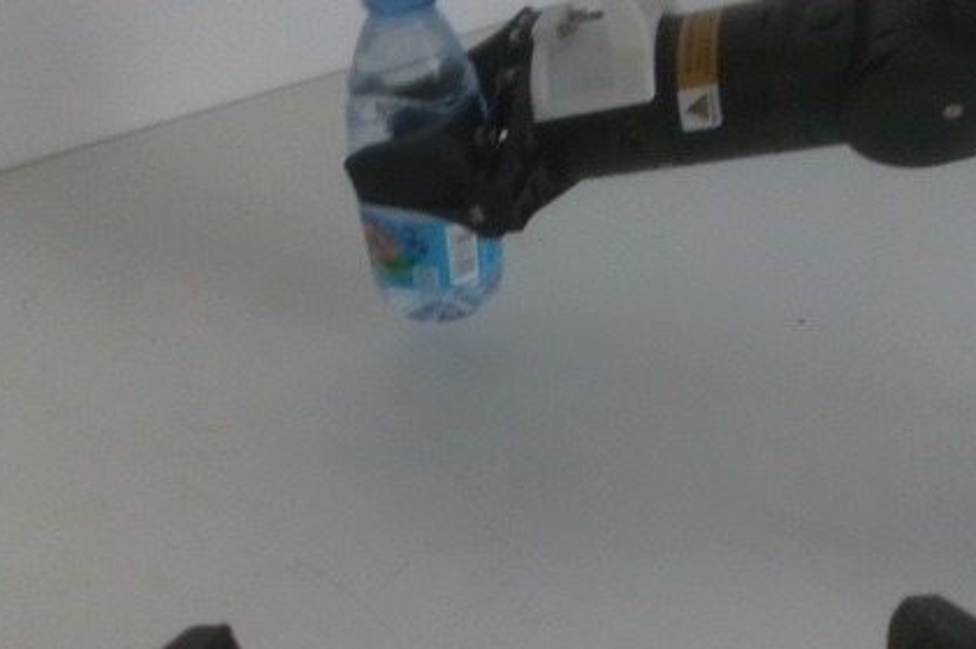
> What is the true length of the label at x=432, y=256, not its size in pixels in inches?
About 2.2 in.
